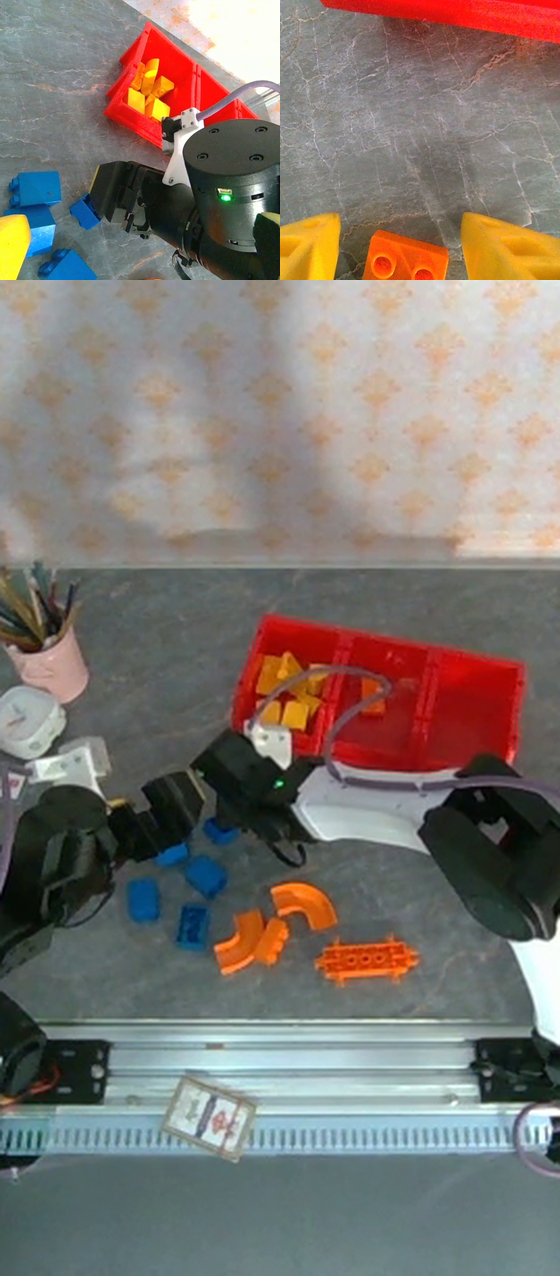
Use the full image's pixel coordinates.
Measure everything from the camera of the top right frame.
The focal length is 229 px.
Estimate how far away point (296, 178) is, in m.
0.111
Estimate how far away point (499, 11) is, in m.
0.070
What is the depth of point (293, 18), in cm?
11.9
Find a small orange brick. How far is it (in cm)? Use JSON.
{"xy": [406, 256], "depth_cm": 8.8}
